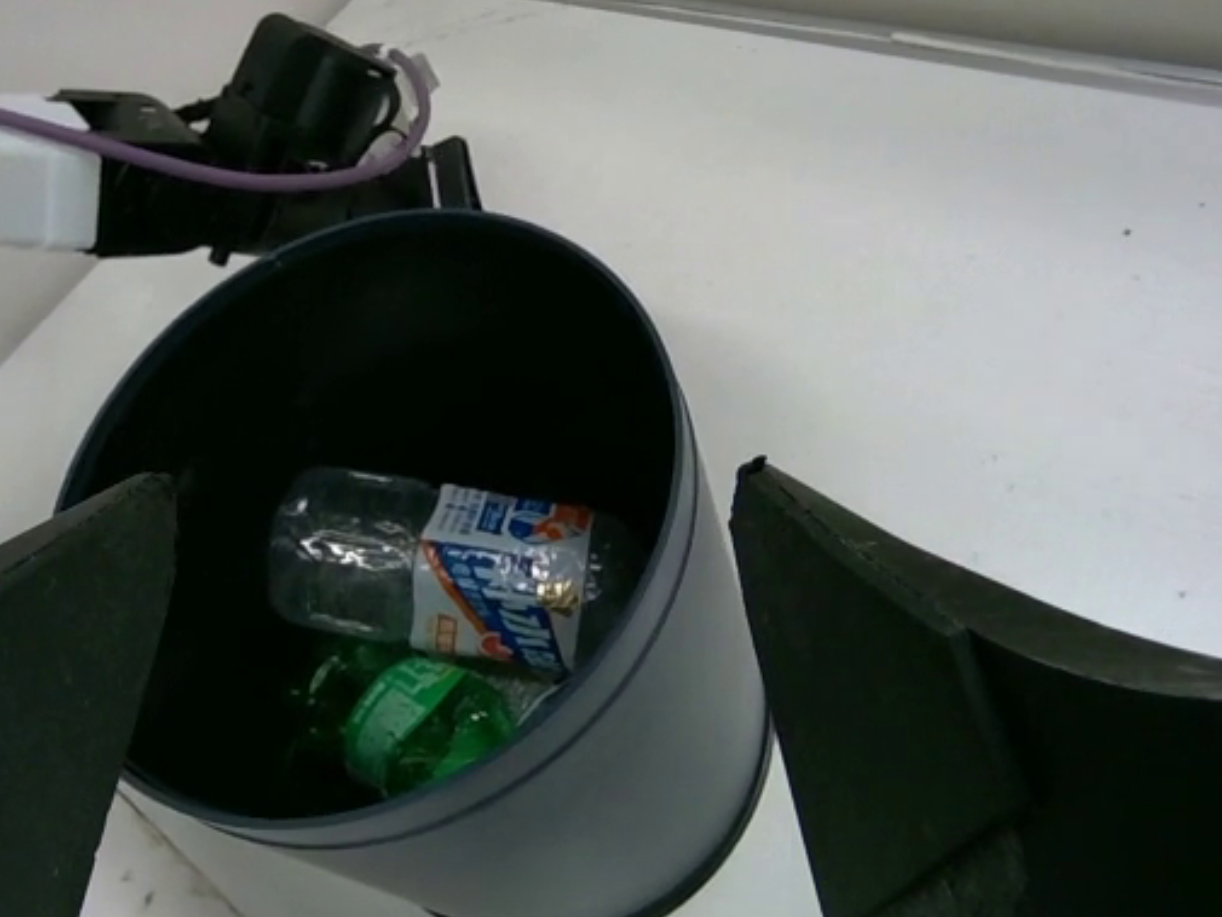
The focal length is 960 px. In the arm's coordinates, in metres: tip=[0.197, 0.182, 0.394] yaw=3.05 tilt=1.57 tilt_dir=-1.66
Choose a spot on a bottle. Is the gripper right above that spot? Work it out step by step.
Bottle: at (381, 557)
Going straight down, the gripper lands at: (733, 914)
Gap right in the picture ~ -0.108 m
Gap up in the picture ~ 0.112 m
Picture right, in the arm's axes = (cos(yaw), sin(yaw)) = (cos(3.05), sin(3.05)) = (-0.996, 0.091)
Picture up, in the arm's axes = (-sin(yaw), cos(yaw)) = (-0.091, -0.996)
Move = gap right * picture right + gap up * picture up = -0.108 * (-0.996, 0.091) + 0.112 * (-0.091, -0.996) = (0.097, -0.121) m
Target = tip + move = (0.197, 0.182) + (0.097, -0.121) = (0.294, 0.061) m
Length of the move = sqrt(0.097**2 + (-0.121)**2) = 0.155 m
Lined up (within 0.02 m)? 0.155 >= 0.02, so no
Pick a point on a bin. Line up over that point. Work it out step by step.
Bin: at (441, 347)
Going straight down, the gripper lands at: (733, 914)
Gap right in the picture ~ -0.071 m
Gap up in the picture ~ 0.190 m
Picture right, in the arm's axes = (cos(yaw), sin(yaw)) = (cos(3.05), sin(3.05)) = (-0.996, 0.091)
Picture up, in the arm's axes = (-sin(yaw), cos(yaw)) = (-0.091, -0.996)
Move = gap right * picture right + gap up * picture up = -0.071 * (-0.996, 0.091) + 0.190 * (-0.091, -0.996) = (0.053, -0.196) m
Target = tip + move = (0.197, 0.182) + (0.053, -0.196) = (0.250, -0.014) m
Length of the move = sqrt(0.053**2 + (-0.196)**2) = 0.203 m
Lined up to begin with (within 0.02 m)? 0.203 >= 0.02, so no
